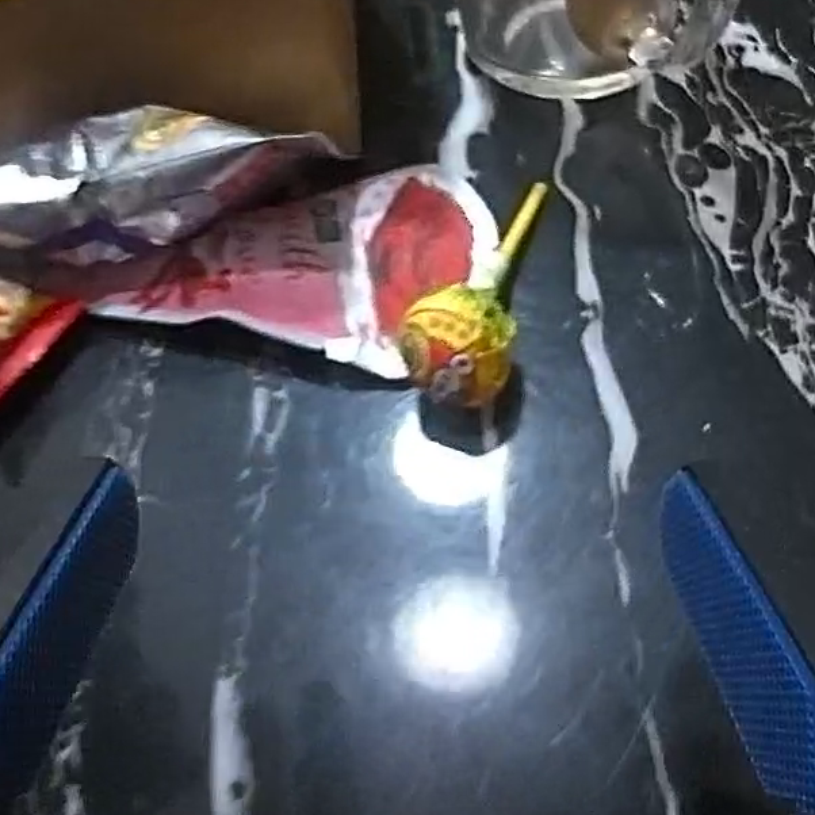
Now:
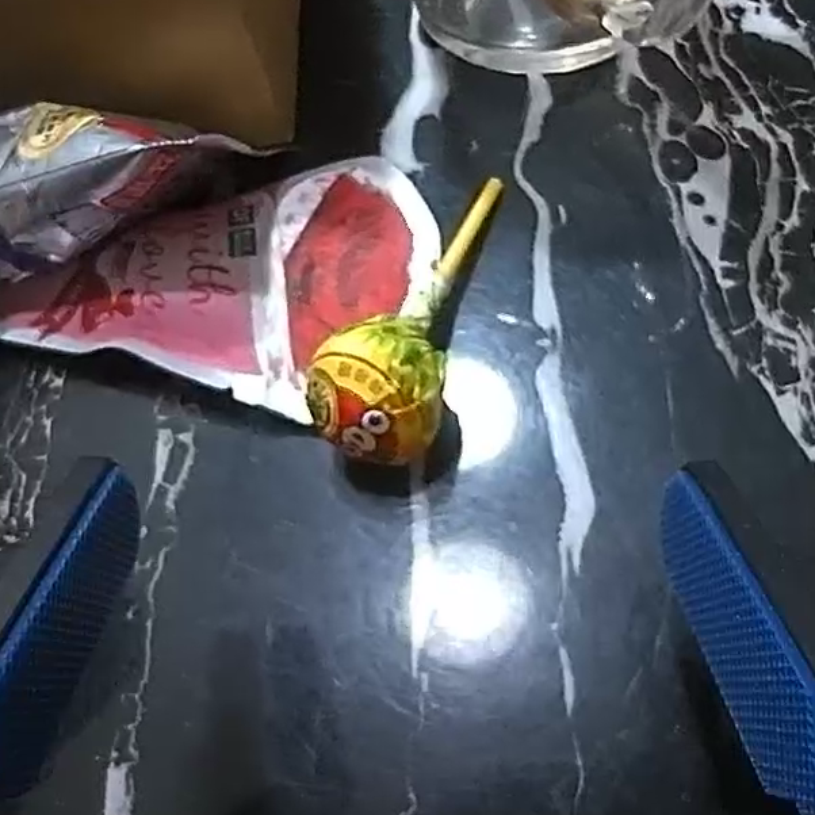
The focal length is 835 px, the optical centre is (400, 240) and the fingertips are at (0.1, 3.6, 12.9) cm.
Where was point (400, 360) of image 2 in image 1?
[482, 314]
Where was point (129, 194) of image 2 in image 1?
[237, 183]
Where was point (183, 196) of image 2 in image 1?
[269, 194]
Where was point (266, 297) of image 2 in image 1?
[351, 275]
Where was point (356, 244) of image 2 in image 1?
[426, 233]
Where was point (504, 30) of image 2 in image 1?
[539, 61]
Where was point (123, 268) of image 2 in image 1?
[219, 252]
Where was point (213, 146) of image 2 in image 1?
[309, 146]
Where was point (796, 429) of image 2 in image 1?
[798, 380]
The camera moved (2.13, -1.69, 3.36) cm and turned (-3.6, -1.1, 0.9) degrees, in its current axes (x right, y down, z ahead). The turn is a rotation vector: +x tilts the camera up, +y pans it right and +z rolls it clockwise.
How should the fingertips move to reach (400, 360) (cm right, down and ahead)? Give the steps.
Match in image 1: (482, 314)
Lens distortion: small
With the camera's turn undone = (482, 314) rotated by (3.6, 1.1, -0.9) degrees = (499, 260)
Disparity in y = 260 − 360 = -100 px
Pixels from centre = 260 − 240 = 20 px
Depth = (focal length × move down − pixels from centre × move ahead) / disparity = (835 × (-1.69) − 20 × 3.36) / (-100) = (-1411.15 − 67.2) / (-100) = -1478.35 / (-100) = 14.8 cm
Right of the camera = (x − centre x) × depth / focal length = (400 − 400) × 14.8 / 835 = 0.0 cm
Down from the camera = (y − centre y) × depth / focal length = (360 − 240) × 14.8 / 835 = 2.1 cm
From the fingertips = (right, down, depth) − fingertips = (0.0, 2.1, 14.8) − (0.1, 3.6, 12.9) = (-0.1, -1.5, 1.9) cm
Between the fingers? no
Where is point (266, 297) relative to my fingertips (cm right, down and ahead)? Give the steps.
Match in image 1: (351, 275)
Lens distortion: small
With the camera's turn undone = (351, 275) rotated by (3.6, 1.1, -0.9) degrees = (367, 223)
Disparity in x = 367 − 266 = 101 px
Pixels from centre = 367 − 400 = -33 px
Depth = (focal length × move right − pixels from centre × move ahead) / disparity = (835 × 2.13 − (-33) × 3.36) / 101 = (1778.55 − (-110.88)) / 101 = 1889.43 / 101 = 18.7 cm
Right of the camera = (x − centre x) × depth / focal length = (266 − 400) × 18.7 / 835 = -3.0 cm
Down from the camera = (y − centre y) × depth / focal length = (297 − 240) × 18.7 / 835 = 1.3 cm
From the fingertips = (right, down, depth) − fingertips = (-3.0, 1.3, 18.7) − (0.1, 3.6, 12.9) = (-3.1, -2.3, 5.8) cm
Between the fingers? no
